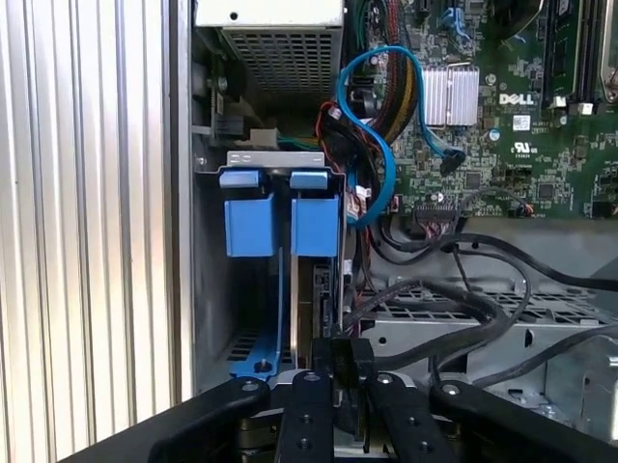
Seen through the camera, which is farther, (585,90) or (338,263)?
(585,90)

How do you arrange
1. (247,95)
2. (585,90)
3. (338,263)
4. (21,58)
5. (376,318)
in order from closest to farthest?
(338,263), (247,95), (376,318), (585,90), (21,58)

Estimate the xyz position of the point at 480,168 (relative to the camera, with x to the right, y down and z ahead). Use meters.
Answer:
(0.134, -0.053, 0.298)

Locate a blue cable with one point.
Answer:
(382, 50)

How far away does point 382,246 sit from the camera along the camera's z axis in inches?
12.43

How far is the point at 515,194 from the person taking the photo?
0.299 metres

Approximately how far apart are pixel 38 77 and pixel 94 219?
0.131m

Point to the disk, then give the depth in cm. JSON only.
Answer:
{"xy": [317, 223], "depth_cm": 17.3}

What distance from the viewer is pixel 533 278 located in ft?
1.021

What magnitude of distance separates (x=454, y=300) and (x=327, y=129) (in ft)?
0.464

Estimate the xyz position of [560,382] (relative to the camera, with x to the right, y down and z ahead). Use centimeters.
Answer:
(14.3, 8.4, 21.6)

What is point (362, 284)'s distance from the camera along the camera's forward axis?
30.1 centimetres

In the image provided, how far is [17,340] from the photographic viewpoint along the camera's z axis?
355 millimetres

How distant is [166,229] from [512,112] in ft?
0.989

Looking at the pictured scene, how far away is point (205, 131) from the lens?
179mm

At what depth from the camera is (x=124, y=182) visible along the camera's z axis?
33.4 cm

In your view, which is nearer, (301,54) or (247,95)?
(301,54)

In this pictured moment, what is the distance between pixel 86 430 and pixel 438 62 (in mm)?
452

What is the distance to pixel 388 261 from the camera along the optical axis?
0.316 m
